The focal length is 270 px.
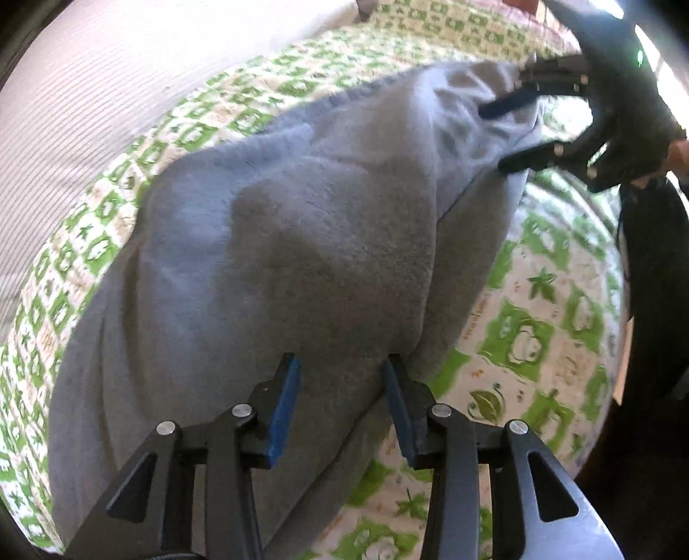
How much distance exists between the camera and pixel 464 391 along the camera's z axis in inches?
8.61

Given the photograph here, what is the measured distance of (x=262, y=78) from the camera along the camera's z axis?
365 millimetres

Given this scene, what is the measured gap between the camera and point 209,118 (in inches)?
13.47

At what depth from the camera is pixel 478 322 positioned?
9.34 inches

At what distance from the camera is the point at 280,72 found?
1.239ft

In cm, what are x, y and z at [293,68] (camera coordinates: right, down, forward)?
(-10.1, -45.1, 38.8)

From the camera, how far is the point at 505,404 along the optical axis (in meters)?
0.205

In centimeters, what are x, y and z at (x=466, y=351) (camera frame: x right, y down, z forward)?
(11.9, 5.8, 23.1)

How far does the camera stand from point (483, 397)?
0.213 meters

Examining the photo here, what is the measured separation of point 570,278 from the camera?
8.63 inches

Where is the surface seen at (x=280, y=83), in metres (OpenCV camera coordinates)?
(-0.116, -0.387, 0.370)

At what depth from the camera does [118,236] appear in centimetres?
30.2
